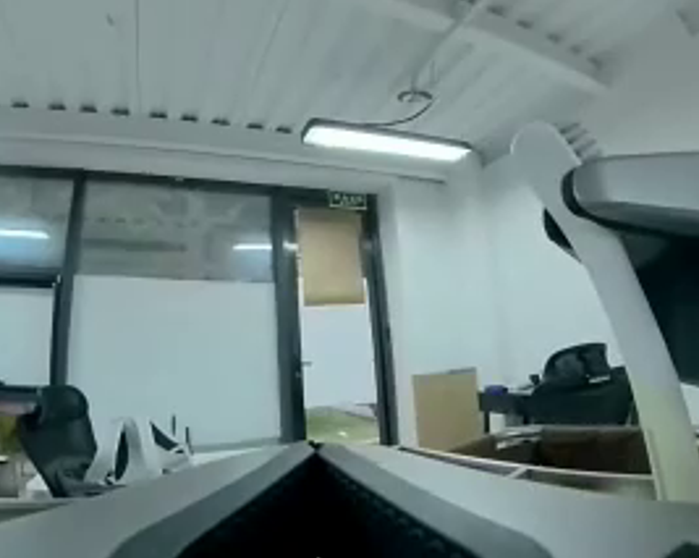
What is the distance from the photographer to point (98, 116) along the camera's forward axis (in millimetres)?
2457

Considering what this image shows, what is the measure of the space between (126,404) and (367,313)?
2.157 meters

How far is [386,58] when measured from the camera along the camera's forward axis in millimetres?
2374

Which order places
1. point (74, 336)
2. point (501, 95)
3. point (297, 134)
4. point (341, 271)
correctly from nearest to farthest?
point (74, 336), point (501, 95), point (297, 134), point (341, 271)

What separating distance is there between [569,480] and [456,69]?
274.8cm

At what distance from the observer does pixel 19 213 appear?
8.017 feet

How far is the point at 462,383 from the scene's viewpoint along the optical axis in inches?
131.96

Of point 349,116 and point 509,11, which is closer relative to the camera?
point 509,11

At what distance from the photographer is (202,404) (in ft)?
9.320

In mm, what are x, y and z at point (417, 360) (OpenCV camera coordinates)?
(605, 724, 3484)

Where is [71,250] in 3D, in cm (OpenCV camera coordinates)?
(-209.0, -18.9, 257.9)

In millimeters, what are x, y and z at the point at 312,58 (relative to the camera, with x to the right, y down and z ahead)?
(-224, -1417, 2308)

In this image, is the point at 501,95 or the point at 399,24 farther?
the point at 501,95

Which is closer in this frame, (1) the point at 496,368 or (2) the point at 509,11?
(2) the point at 509,11

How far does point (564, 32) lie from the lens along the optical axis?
2275 mm

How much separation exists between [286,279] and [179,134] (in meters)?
1.466

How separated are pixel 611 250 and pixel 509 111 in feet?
11.503

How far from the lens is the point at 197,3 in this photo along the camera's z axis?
5.641 feet

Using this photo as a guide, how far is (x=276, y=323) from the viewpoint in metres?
3.228

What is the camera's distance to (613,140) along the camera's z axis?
8.623 feet

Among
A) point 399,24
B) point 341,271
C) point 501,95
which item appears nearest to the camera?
point 399,24

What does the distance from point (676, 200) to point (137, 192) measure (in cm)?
338.9

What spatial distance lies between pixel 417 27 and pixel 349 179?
1686mm
